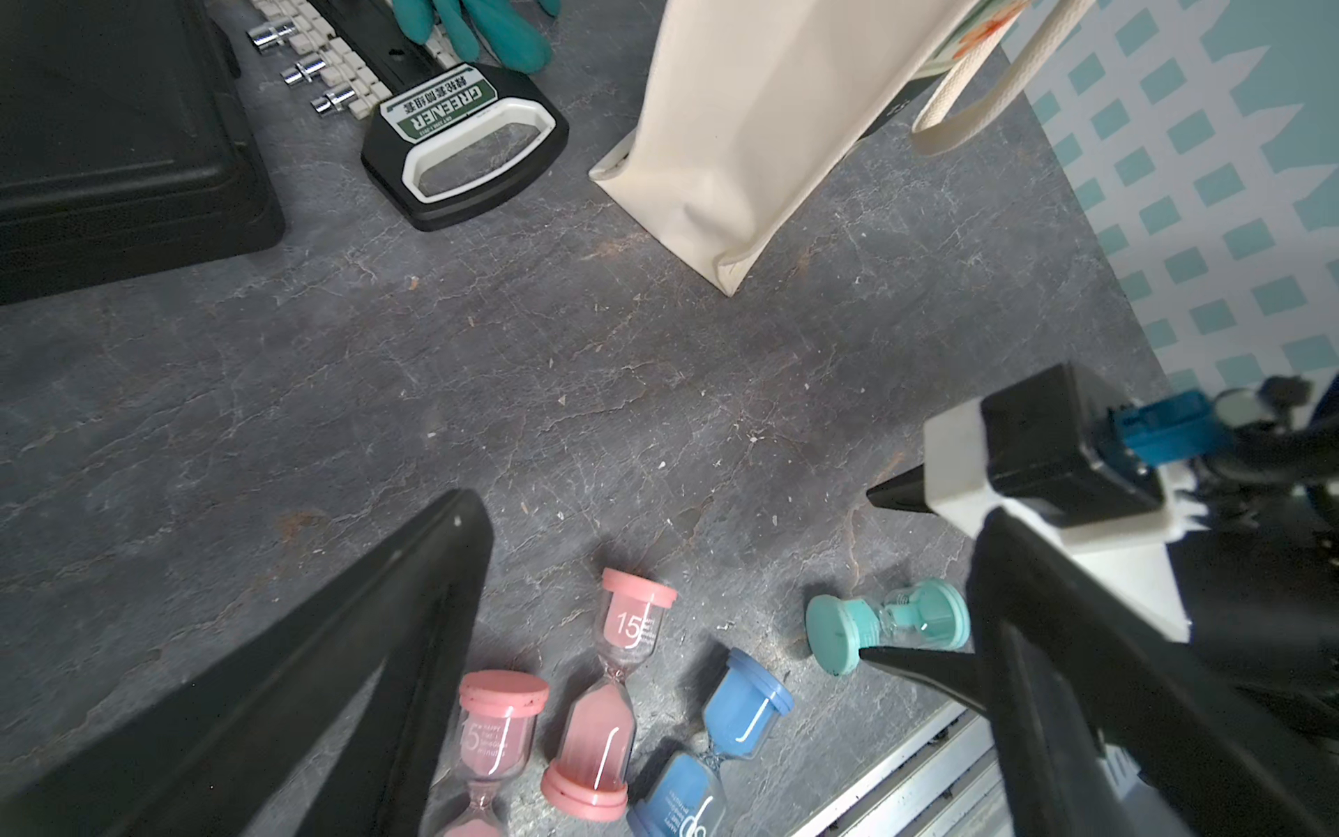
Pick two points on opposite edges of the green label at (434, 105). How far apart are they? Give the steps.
Actual size ~ 6.7 cm
Edges: (393, 126), (486, 80)
Size in the image = sqrt((486 - 393)**2 + (126 - 80)**2) = 104 px
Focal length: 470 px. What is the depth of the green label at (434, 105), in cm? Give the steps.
Depth = focal length * actual size / size in the image = 470 * 6.7 / 104 = 30.3 cm
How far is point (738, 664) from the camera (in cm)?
27.5
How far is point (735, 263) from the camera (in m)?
0.32
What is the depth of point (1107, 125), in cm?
54.6
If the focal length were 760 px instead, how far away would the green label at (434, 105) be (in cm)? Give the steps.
Depth = focal length * actual size / size in the image = 760 * 6.7 / 104 = 49.0 cm
